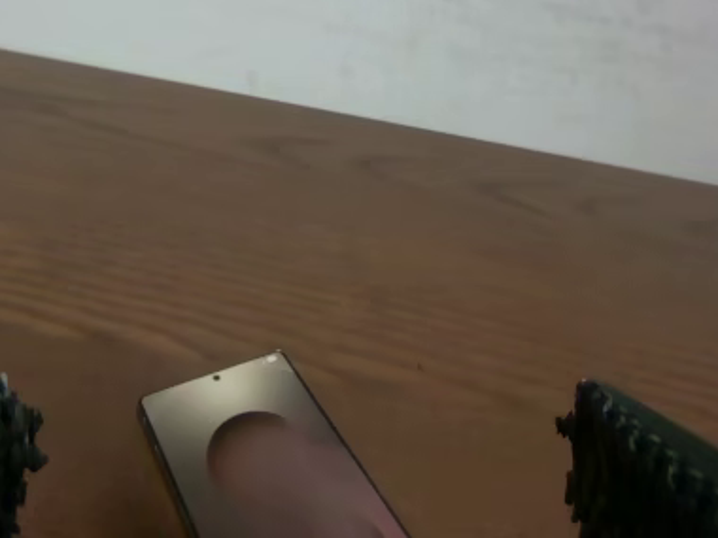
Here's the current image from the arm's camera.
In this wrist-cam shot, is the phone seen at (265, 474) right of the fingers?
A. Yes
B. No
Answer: B
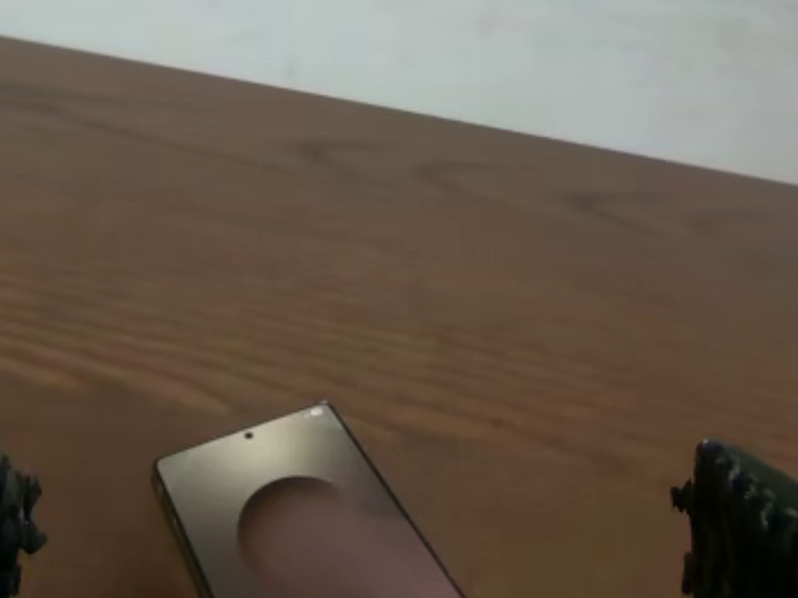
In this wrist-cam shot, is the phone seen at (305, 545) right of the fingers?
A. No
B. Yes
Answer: A
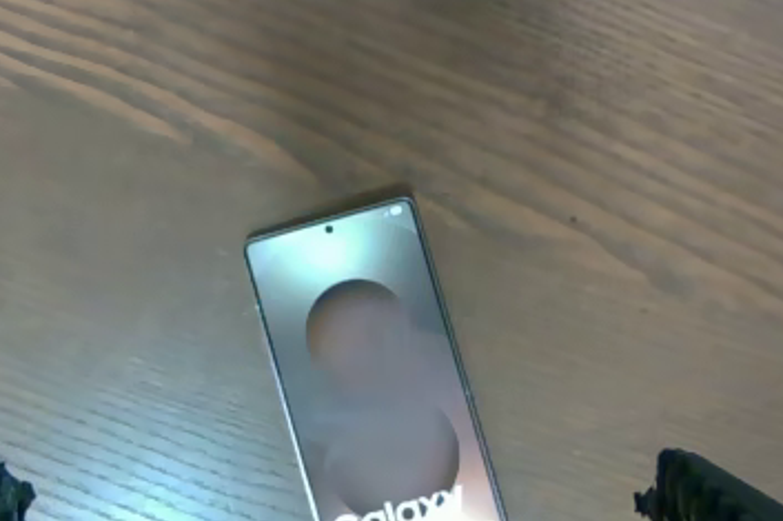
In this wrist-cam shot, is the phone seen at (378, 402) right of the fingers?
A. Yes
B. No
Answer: A
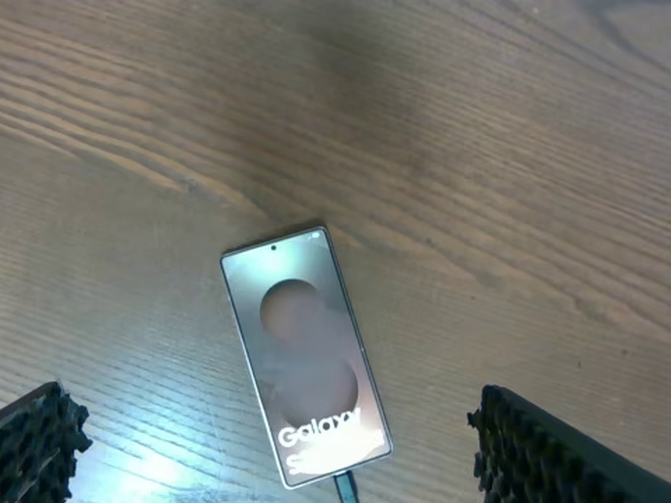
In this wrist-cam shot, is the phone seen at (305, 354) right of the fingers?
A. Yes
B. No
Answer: A
